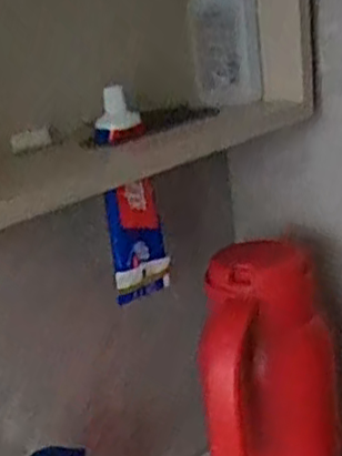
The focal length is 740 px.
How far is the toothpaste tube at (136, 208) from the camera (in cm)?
60.6
